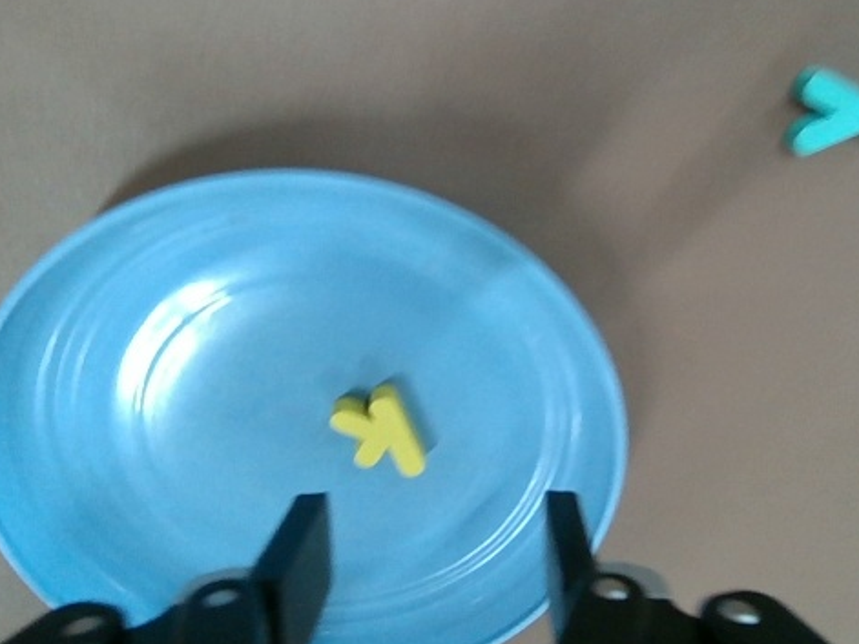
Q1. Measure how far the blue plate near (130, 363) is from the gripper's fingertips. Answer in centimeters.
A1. about 11.6 cm

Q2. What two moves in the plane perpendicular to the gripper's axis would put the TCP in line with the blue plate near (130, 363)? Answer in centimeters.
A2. left: 9.8 cm and up: 2.6 cm

